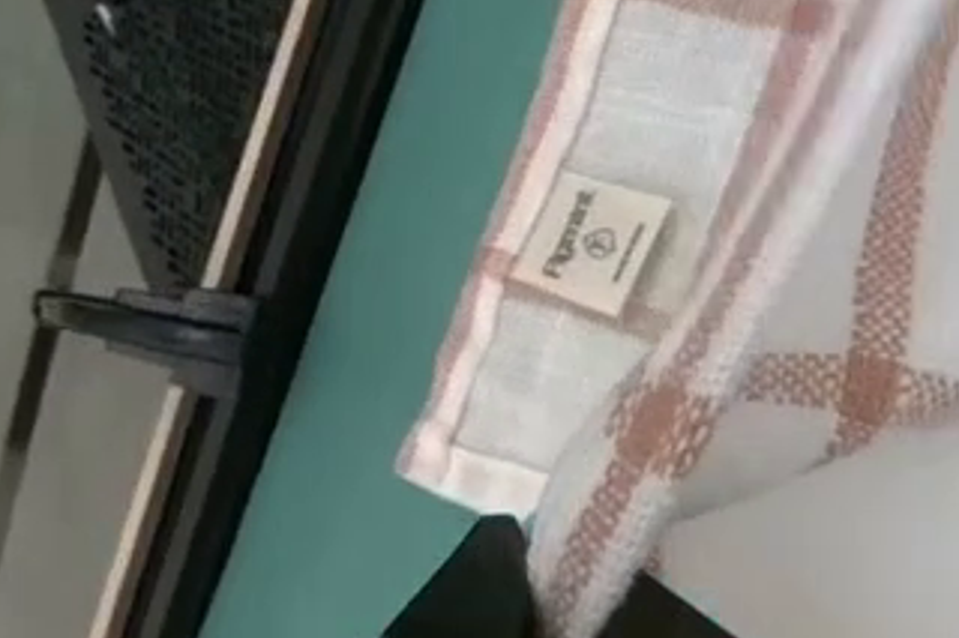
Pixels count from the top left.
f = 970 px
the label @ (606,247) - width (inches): 1.0
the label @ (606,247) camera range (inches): 8.1
